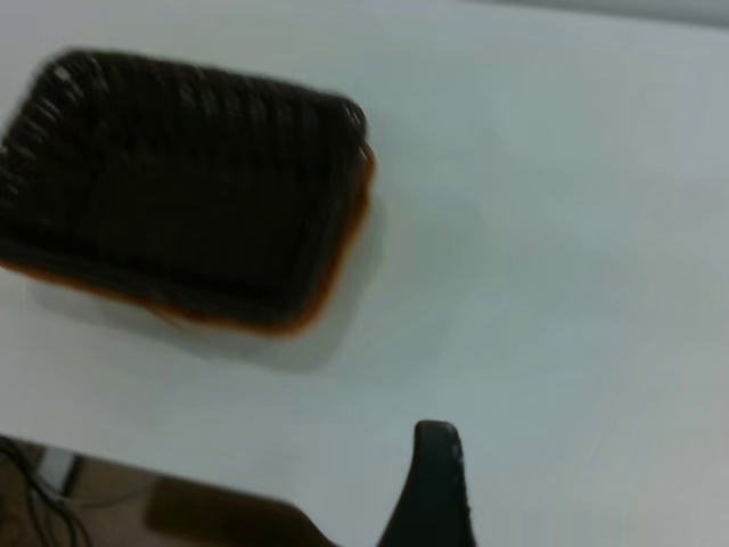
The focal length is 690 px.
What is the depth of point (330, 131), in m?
0.574
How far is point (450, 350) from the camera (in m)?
0.585
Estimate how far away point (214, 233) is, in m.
0.634
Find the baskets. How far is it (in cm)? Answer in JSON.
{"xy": [183, 194], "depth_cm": 65.4}
